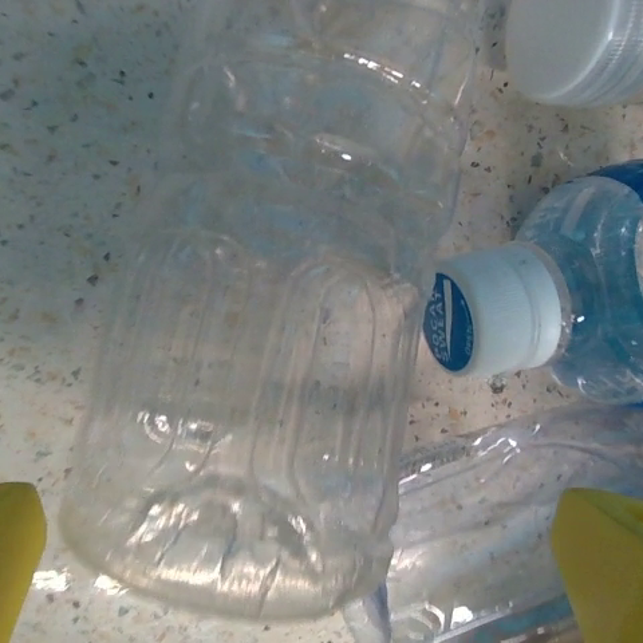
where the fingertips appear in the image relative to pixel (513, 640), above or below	above
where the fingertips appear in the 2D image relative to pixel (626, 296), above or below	below
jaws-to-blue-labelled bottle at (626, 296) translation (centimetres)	7.4 right, 2.5 up, 4.0 forward
